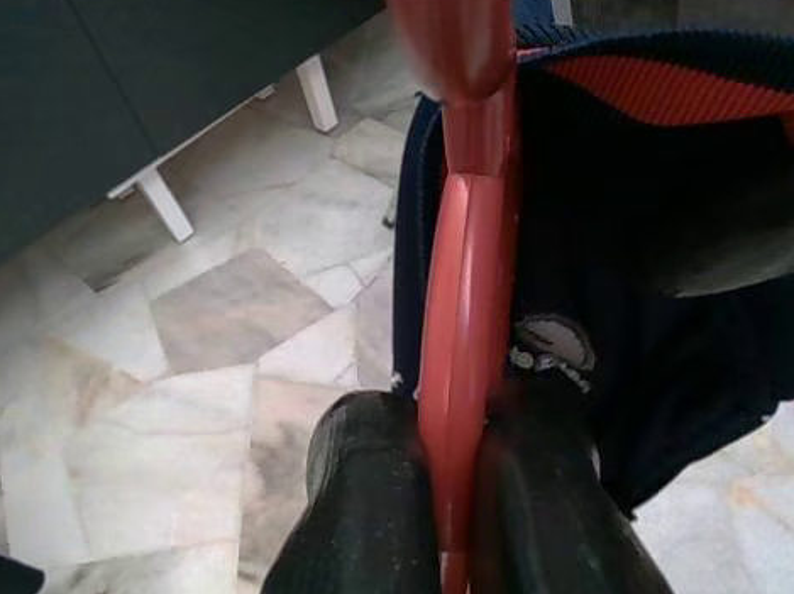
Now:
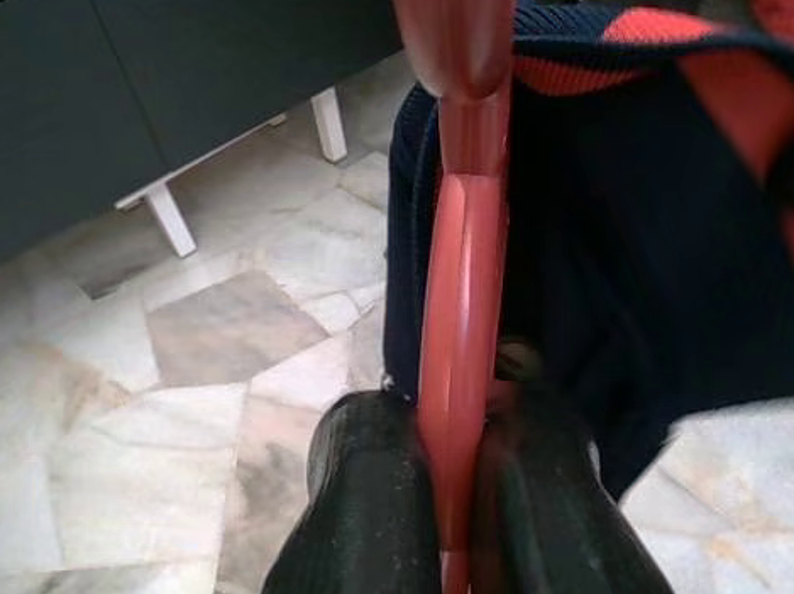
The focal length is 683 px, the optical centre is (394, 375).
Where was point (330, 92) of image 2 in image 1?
[316, 60]
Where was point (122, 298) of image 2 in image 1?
[125, 288]
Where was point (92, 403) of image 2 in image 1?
[104, 395]
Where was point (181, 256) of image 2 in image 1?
[180, 241]
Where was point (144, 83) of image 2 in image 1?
[124, 68]
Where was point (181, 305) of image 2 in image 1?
[184, 290]
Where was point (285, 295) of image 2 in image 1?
[286, 272]
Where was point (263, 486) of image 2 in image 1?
[277, 465]
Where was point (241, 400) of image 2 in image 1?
[250, 381]
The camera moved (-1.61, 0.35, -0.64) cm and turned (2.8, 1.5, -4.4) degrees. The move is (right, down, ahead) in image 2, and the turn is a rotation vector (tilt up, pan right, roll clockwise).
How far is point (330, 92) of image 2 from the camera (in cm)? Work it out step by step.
Match in image 1: (316, 60)
Lens distortion: small
With the camera's turn undone = (316, 60) rotated by (-2.8, -1.5, 4.4) degrees = (322, 93)
Parallax in x = 322 - 330 = -8 px, too small to triangulate
Depth ≈ 133.2 cm
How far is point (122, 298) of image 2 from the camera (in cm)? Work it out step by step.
Match in image 1: (125, 288)
Lens distortion: small
With the camera's turn undone = (125, 288) rotated by (-2.8, -1.5, 4.4) degrees = (112, 300)
Parallax in x = 112 - 122 = -10 px
Pixels from centre = 112 - 394 = -282 px
Depth = (focal length × move right - pixels from centre × move ahead) / parallax = (683 × (-1.61) - (-282) × (-0.64)) / (-10) = (-1099.63 - 180.48) / (-10) = -1280.11 / (-10) = 128.0 cm
